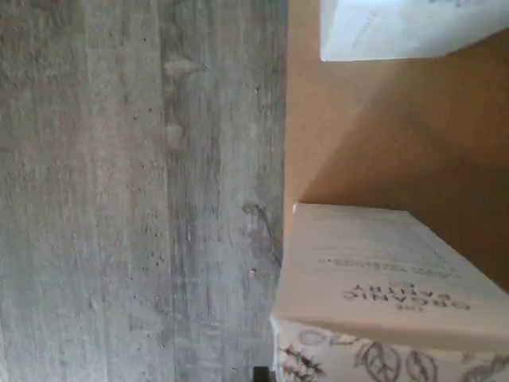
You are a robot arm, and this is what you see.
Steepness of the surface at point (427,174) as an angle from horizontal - 3°
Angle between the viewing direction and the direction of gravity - 10°
